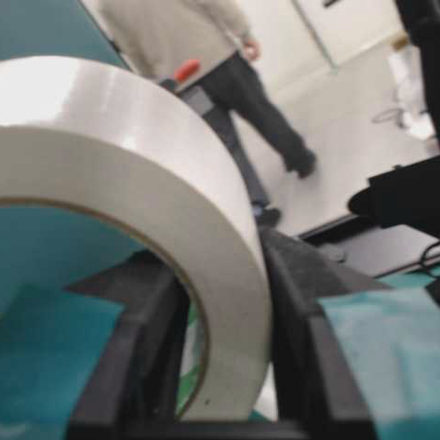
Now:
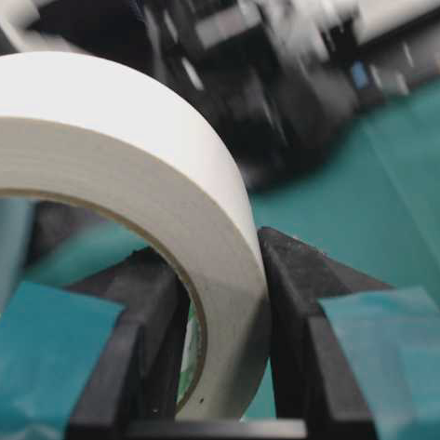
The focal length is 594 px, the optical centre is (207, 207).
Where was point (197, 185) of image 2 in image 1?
moved
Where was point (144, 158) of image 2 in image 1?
moved
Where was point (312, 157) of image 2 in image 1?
out of view
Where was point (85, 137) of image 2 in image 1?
moved
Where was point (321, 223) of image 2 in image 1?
out of view
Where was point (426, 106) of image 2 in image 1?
out of view
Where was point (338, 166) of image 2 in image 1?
out of view
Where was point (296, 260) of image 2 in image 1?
on the gripper
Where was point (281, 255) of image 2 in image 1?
on the gripper
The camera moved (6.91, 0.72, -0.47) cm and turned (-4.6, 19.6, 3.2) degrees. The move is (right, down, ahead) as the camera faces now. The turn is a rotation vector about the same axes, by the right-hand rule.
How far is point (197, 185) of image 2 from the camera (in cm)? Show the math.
Match in image 1: it moved, so can't triangulate
Estimated depth ≈ 10.6 cm
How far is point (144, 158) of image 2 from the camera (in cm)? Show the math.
Match in image 1: it moved, so can't triangulate
Estimated depth ≈ 10.2 cm
